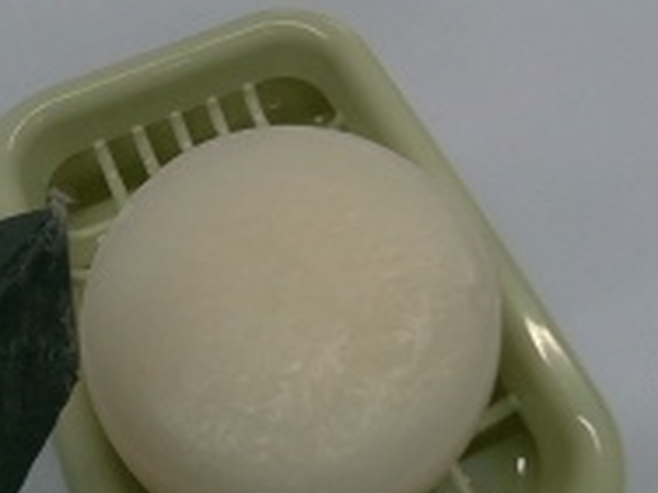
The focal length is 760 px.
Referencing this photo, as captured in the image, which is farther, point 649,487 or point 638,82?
point 638,82

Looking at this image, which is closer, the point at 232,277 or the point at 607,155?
the point at 232,277

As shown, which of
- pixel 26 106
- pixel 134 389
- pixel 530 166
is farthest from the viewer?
pixel 530 166

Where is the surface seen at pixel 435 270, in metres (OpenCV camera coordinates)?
(0.016, 0.004, 0.118)

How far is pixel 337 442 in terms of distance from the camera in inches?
4.21

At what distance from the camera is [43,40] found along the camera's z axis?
0.198 metres

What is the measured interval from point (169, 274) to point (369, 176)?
3.6cm

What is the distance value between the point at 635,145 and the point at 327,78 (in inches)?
3.21

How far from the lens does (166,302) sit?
0.114m

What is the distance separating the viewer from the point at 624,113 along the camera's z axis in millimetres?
195

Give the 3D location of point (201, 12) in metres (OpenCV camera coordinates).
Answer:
(-0.035, -0.065, 0.204)

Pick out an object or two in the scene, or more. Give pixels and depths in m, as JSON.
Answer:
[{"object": "round soap", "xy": [292, 330], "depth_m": 0.112}, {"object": "green soap dish", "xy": [554, 484], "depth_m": 0.129}]

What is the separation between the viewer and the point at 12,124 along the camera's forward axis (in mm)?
149

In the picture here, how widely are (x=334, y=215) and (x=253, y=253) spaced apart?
1.4 cm

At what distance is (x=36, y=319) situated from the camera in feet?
0.277

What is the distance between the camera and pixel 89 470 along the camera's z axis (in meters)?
0.123

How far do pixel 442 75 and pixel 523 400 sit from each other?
0.308ft

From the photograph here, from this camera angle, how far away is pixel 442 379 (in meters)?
0.112
